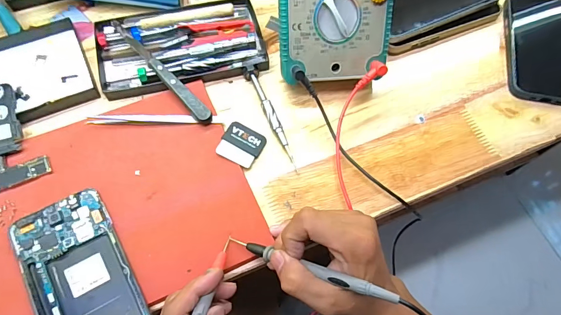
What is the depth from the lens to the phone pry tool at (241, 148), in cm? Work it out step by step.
Edges: (223, 135), (259, 155)
Physical size across the view ≈ 4.1 cm
Size in pixels = √((259 − 223)² + (155 − 135)²) = 41 px
Focal length ≈ 360 px
Distance = focal length × physical size ÷ size in pixels = 360 × 4.1 ÷ 41 = 36.0 cm
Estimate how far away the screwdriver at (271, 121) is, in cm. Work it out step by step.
Edges: (246, 65), (296, 166)
Physical size across the view ≈ 11.5 cm
Size in pixels = √((296 − 246)² + (166 − 65)²) = 113 px
Distance = focal length × physical size ÷ size in pixels = 360 × 11.5 ÷ 113 = 36.6 cm
